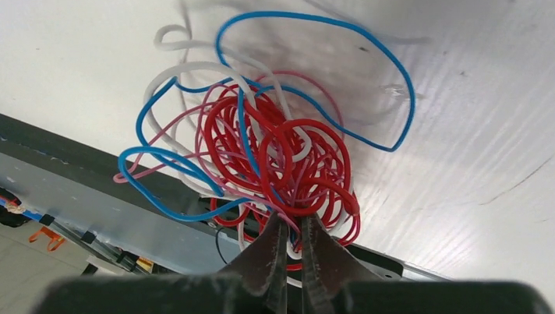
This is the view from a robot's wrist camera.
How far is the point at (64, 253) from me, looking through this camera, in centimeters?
259.1cm
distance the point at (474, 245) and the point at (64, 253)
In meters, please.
3.025m
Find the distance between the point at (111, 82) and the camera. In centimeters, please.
22.1cm
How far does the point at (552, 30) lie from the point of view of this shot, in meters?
0.097m
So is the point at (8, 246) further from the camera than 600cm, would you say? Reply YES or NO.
NO
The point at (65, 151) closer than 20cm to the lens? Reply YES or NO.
NO
